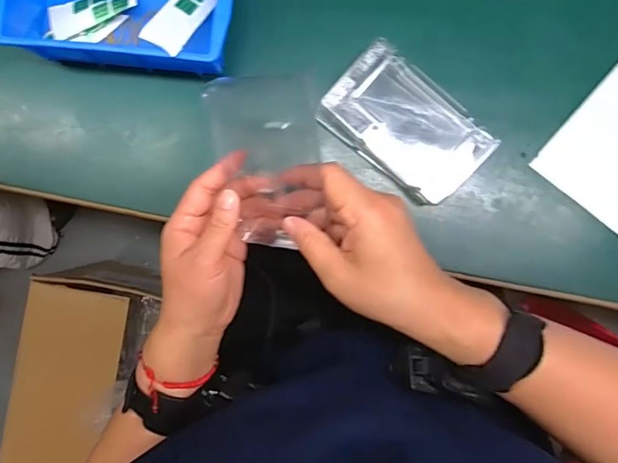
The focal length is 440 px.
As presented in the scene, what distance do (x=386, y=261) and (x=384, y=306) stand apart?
0.097 feet

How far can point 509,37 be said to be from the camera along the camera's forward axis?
0.394 metres

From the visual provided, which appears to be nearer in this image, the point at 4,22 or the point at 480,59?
the point at 4,22

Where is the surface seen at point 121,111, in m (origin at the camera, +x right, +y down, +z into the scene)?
(-0.178, -0.114, 0.386)

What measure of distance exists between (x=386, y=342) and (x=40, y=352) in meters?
0.679

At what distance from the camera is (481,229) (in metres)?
0.413

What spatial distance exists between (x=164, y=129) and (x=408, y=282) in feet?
0.843

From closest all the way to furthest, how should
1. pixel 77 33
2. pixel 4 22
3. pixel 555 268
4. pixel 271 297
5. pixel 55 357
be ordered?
pixel 4 22, pixel 77 33, pixel 555 268, pixel 271 297, pixel 55 357

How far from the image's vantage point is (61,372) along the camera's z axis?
2.612 feet

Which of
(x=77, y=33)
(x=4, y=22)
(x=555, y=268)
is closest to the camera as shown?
(x=4, y=22)

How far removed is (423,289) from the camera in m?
0.291

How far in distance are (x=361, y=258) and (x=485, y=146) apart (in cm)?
16.5

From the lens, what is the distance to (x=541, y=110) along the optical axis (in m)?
0.398

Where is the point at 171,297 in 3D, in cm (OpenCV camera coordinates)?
(-10.1, 4.7, 31.7)

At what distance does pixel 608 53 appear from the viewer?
15.57 inches

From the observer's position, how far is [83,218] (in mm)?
1084

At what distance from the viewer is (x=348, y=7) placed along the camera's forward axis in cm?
39.6

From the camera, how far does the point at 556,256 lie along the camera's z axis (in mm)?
419

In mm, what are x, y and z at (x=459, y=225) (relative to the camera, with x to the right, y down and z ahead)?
(126, -7, 410)

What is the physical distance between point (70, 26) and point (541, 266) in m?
0.474

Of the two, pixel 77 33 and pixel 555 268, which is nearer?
pixel 77 33

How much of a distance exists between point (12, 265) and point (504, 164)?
3.230ft

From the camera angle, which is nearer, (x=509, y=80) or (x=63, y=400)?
(x=509, y=80)
